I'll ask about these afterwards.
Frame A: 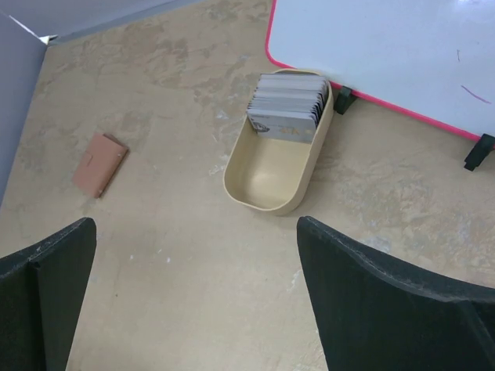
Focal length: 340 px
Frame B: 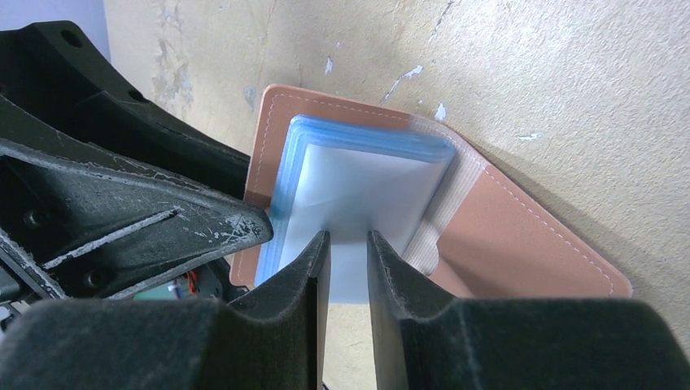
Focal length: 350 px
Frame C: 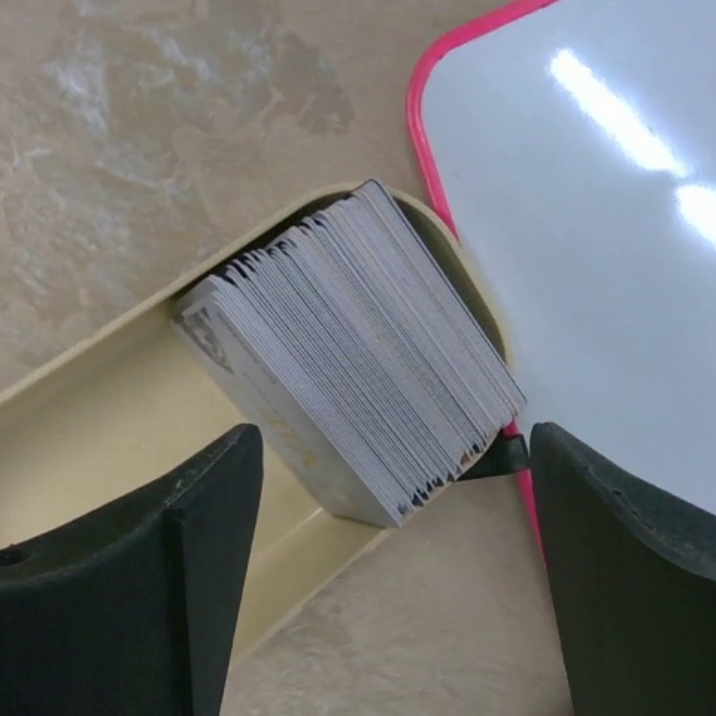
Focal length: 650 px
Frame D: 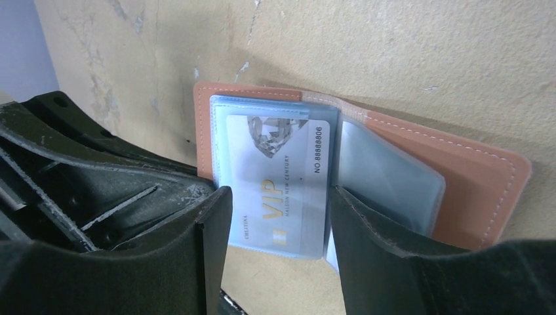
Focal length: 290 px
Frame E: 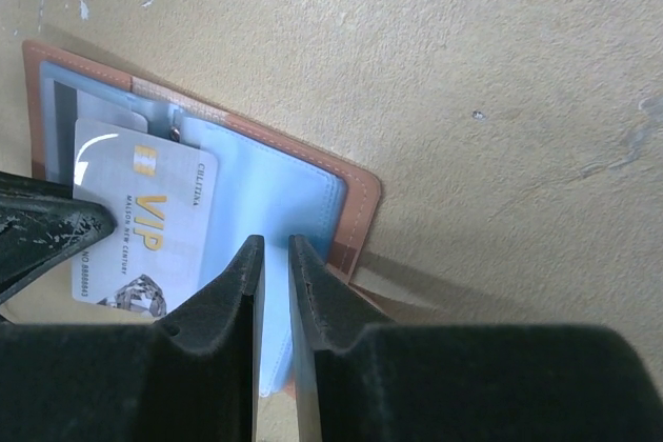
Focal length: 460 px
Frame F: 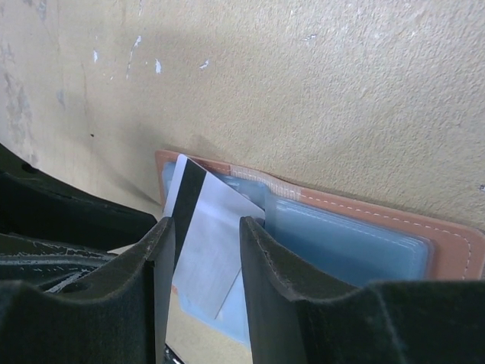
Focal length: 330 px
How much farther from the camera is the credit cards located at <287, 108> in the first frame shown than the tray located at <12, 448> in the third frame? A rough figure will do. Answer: 21 cm
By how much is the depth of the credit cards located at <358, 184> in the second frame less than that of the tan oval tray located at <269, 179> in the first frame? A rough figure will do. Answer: 32 cm
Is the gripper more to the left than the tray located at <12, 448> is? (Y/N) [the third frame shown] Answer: N
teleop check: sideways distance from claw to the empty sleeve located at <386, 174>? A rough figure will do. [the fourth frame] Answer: 4 cm to the right
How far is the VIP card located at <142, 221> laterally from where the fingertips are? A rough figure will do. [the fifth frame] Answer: 5 cm to the left
